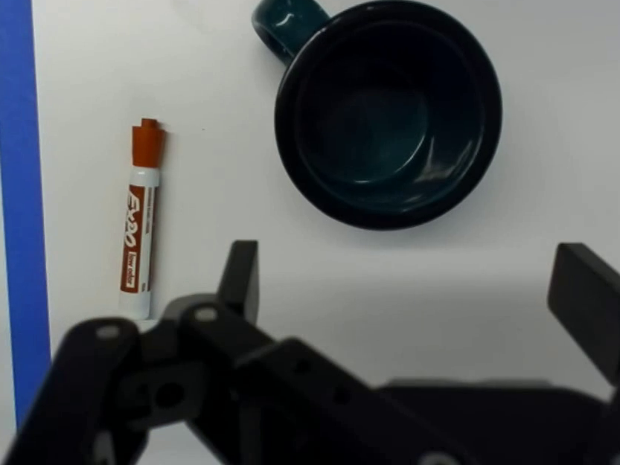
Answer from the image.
Which sits closer to the frame's right border: the dark teal mug or the mug handle? -> the dark teal mug
Treating the picture as a map oriented with north at the top, which is further south: the mug handle or the dark teal mug? -> the dark teal mug
In a copy of this image mirrored left-to-right, is the mug handle to the left or right of the dark teal mug? -> right
